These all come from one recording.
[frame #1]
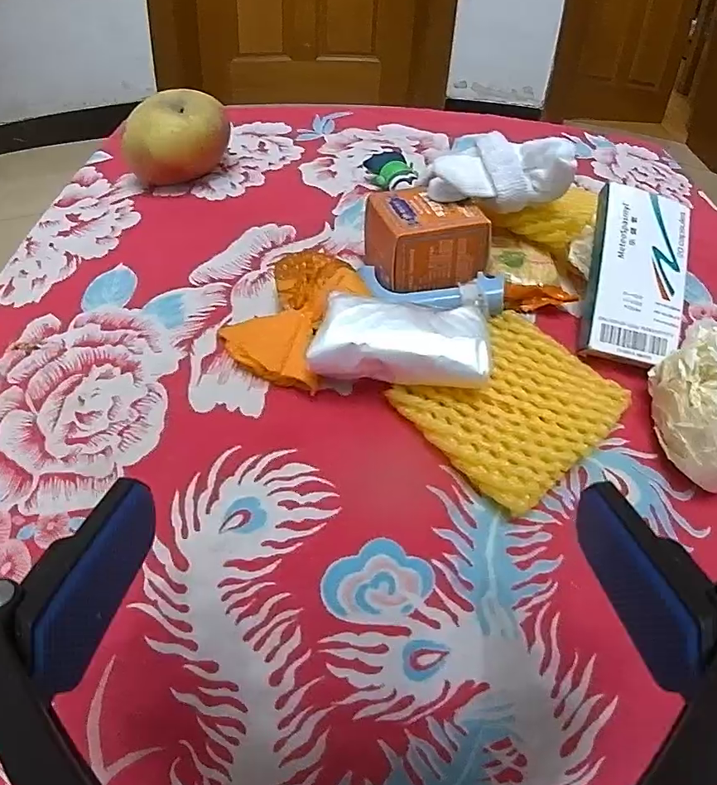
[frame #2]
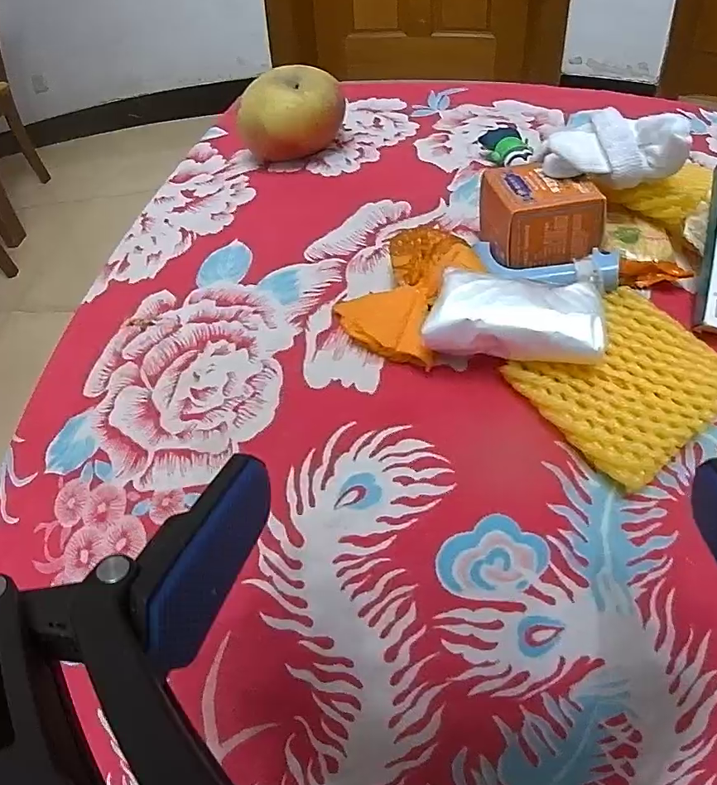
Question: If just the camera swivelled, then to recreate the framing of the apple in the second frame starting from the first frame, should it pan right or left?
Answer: left

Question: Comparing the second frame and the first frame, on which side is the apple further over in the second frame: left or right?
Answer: right

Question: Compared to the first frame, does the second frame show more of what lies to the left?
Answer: yes

